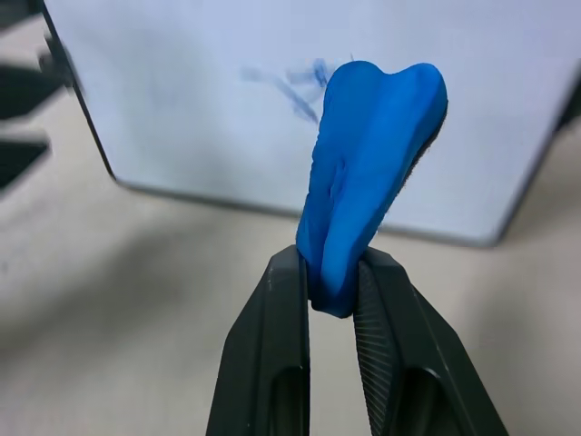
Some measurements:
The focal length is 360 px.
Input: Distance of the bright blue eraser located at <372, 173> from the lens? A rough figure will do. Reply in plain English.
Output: The camera is separated from the bright blue eraser located at <372, 173> by 8 cm.
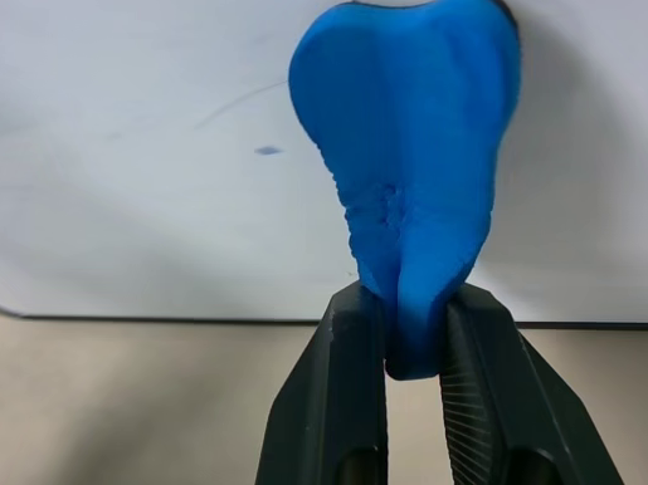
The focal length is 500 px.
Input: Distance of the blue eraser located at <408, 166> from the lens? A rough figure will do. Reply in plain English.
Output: The camera is separated from the blue eraser located at <408, 166> by 8 cm.
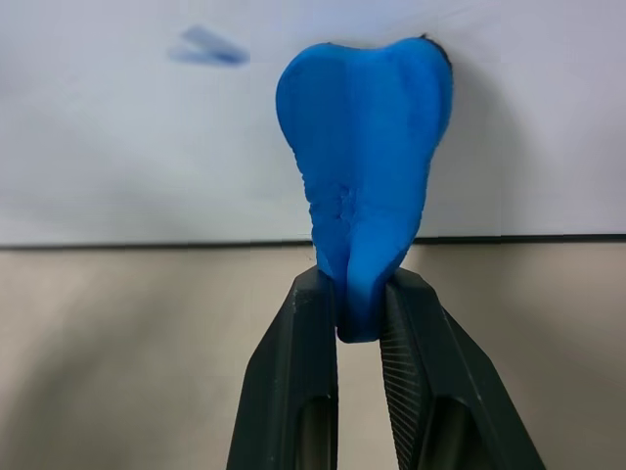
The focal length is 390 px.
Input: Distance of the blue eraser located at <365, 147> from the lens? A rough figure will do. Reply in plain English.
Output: The camera is separated from the blue eraser located at <365, 147> by 8 cm.
